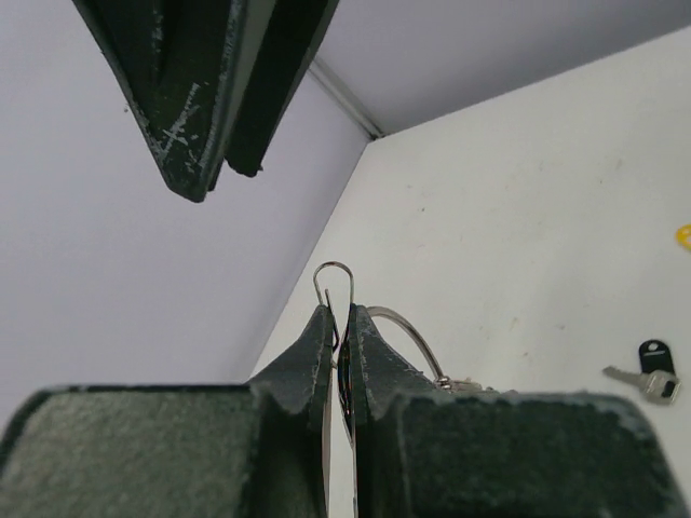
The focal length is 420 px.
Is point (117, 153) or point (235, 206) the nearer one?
point (117, 153)

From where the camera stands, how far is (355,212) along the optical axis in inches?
31.67

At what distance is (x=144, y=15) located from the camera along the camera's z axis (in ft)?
0.361

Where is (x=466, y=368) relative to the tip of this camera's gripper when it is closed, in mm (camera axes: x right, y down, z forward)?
(129, 95, 303)

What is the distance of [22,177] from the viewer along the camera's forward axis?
58.1 cm

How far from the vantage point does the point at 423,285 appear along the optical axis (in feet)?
1.862

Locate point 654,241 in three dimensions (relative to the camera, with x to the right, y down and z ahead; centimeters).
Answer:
(28.4, -2.0, 38.5)

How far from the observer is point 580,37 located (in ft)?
1.966

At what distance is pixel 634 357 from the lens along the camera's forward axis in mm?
347

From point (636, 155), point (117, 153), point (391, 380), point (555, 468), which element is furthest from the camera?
point (117, 153)

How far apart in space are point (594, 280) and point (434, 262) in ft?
0.688

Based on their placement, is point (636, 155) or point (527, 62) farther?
point (527, 62)

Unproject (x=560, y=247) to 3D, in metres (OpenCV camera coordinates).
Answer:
(0.230, -0.017, 0.451)

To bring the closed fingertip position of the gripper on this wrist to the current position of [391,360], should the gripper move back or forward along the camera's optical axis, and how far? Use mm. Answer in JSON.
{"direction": "back", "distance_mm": 53}

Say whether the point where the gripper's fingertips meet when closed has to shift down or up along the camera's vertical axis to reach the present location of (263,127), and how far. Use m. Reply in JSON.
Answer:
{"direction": "up", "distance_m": 0.073}

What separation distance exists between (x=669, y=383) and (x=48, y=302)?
0.725 metres

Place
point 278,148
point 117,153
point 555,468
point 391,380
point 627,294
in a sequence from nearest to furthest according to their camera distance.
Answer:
point 555,468 → point 391,380 → point 627,294 → point 117,153 → point 278,148

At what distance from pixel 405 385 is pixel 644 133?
1.689 feet

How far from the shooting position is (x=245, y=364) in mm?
769

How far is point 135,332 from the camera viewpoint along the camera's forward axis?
662mm

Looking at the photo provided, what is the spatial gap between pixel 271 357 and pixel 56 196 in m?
0.657

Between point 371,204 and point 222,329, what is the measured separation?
349 millimetres

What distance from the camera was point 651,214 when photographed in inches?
15.80

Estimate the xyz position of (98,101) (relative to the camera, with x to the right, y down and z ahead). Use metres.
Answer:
(-0.377, -0.246, 0.639)

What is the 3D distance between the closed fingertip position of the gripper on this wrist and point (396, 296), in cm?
45.1

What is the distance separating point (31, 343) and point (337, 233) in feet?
1.661

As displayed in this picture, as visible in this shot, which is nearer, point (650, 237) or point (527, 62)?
point (650, 237)
